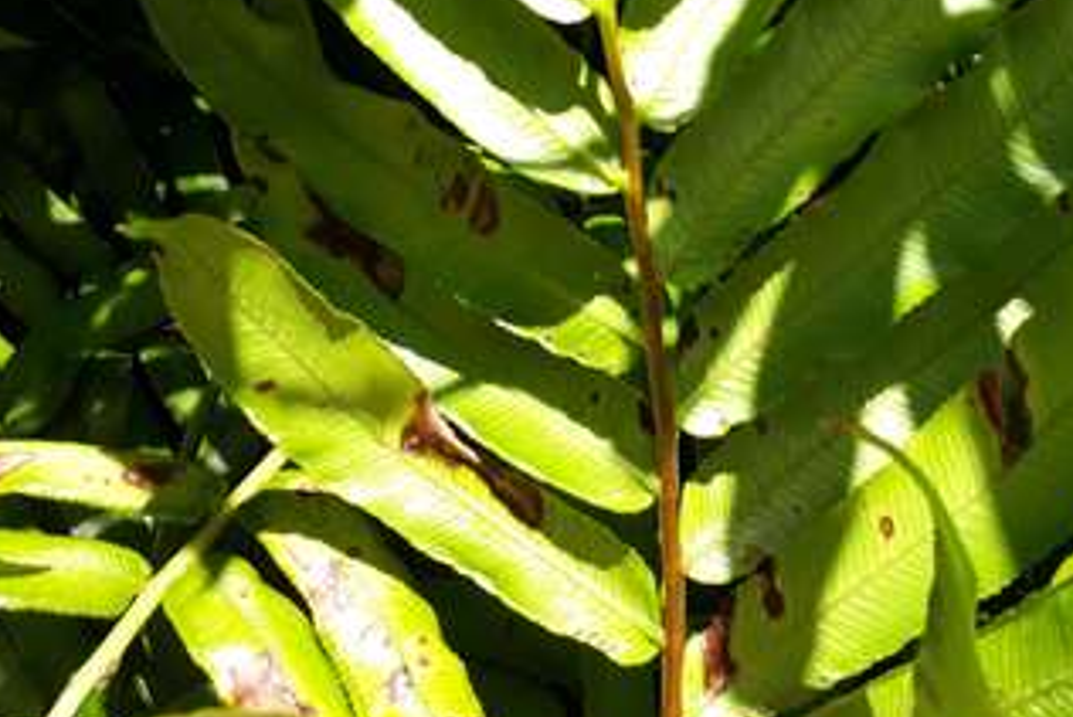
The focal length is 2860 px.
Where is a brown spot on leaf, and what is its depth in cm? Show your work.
Location: (466, 457)
Opposite edges: (412, 416), (544, 518)
Apparent size = sqrt((544 - 412)^2 + (518 - 416)^2) = 167 px
True size ≈ 2.9 cm
Distance from the camera = focal length * true size / apparent size = 2860 * 2.9 / 167 = 49.7 cm
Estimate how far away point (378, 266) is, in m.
0.501
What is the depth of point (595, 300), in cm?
51.1
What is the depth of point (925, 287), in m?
0.493
